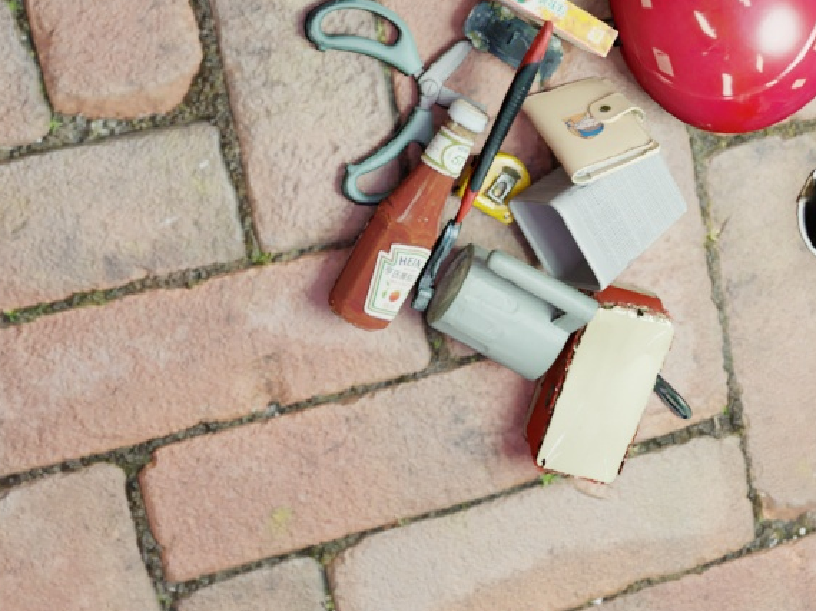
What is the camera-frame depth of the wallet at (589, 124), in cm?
110.8
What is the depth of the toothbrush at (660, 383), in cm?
120.0
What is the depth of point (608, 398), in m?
1.11
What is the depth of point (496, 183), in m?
1.12
